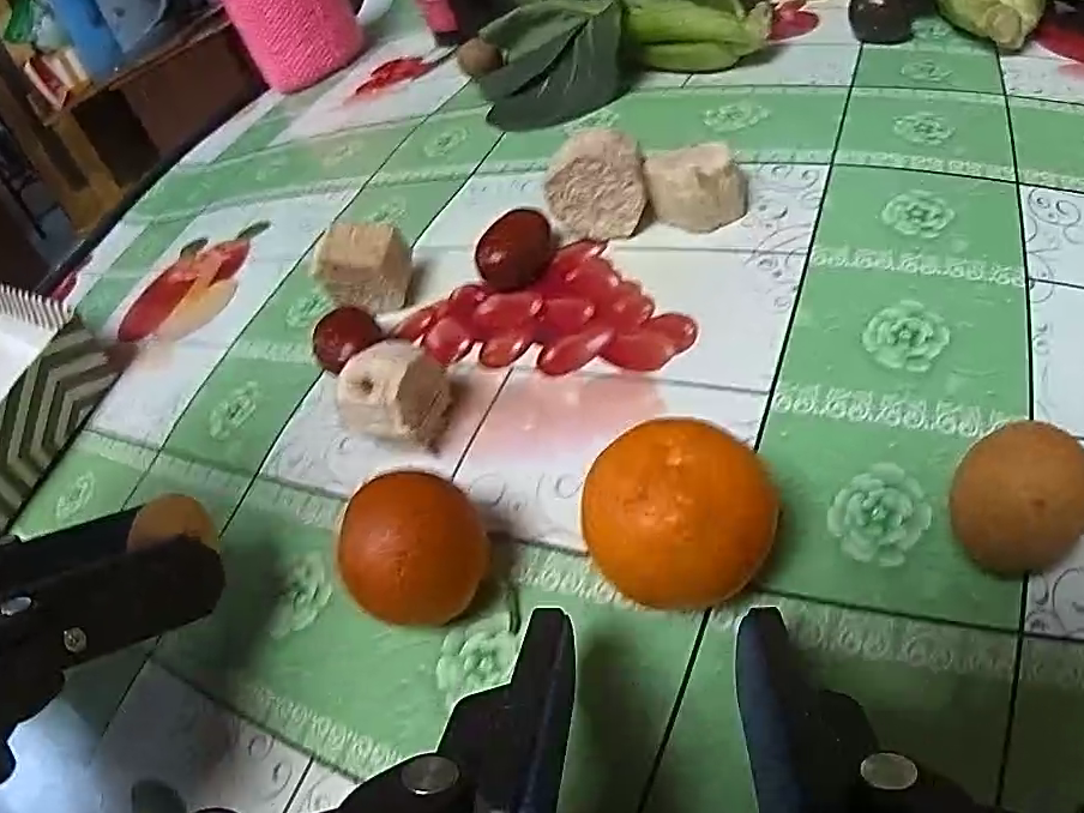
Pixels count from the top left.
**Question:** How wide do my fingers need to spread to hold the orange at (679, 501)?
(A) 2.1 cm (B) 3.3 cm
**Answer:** (B)

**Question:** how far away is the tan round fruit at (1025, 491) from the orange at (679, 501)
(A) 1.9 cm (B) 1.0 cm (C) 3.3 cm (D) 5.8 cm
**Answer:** (D)

